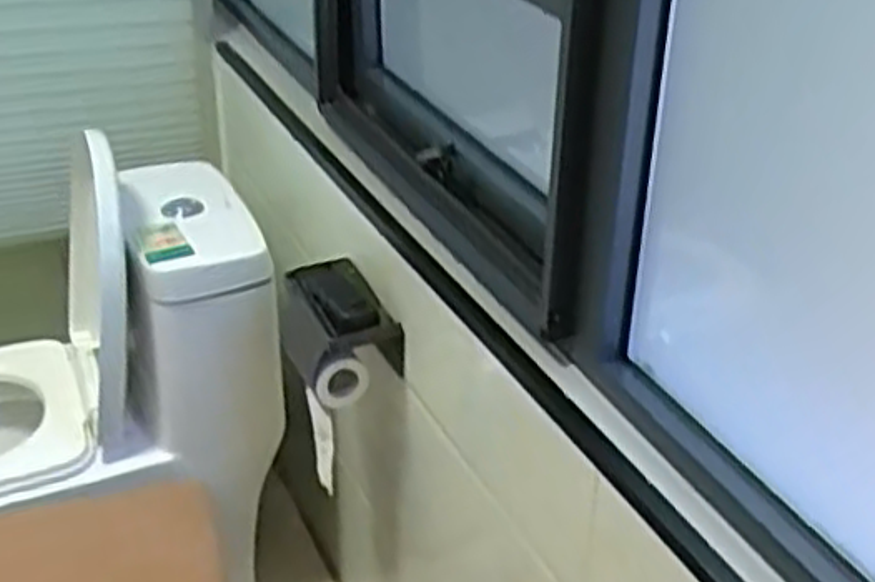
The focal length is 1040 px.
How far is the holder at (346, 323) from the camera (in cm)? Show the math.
Opposite edges: (289, 272), (363, 395)
True size ≈ 17.9 cm
Size in pixels = √((363 - 289)² + (395 - 272)²) = 144 px
Distance = focal length × true size / size in pixels = 1040 × 17.9 / 144 = 129.3 cm
